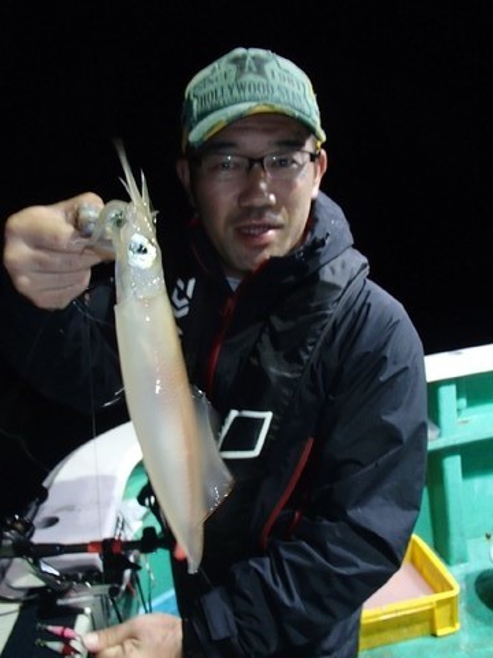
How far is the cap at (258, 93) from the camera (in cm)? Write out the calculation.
Endpoints: (182, 107), (319, 108)
Real span ~ 16.7 cm
Apparent span = sqrt((319 - 182)**2 + (108 - 107)**2) = 137 px
Focal length ~ 530 px
Distance = focal length * real span / apparent span = 530 * 16.7 / 137 = 64.6 cm
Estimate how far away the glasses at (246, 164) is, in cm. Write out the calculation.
Endpoints: (197, 167), (315, 161)
Real span ~ 14.5 cm
Apparent span = sqrt((315 - 197)**2 + (167 - 161)**2) = 118 px
Distance = focal length * real span / apparent span = 530 * 14.5 / 118 = 65.1 cm
